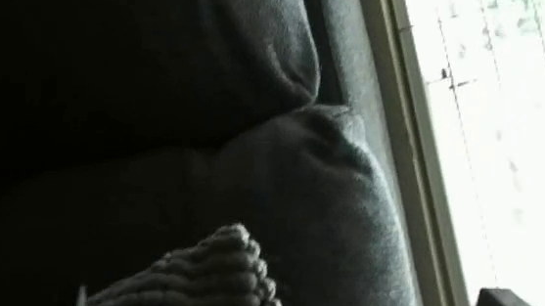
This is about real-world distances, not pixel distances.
dist pixel (424,39) to pixel (70,228): 46.9 centimetres
pixel (233,21) / pixel (68,270) distance: 20.5 centimetres
pixel (431,99) range from camera: 79.8 centimetres
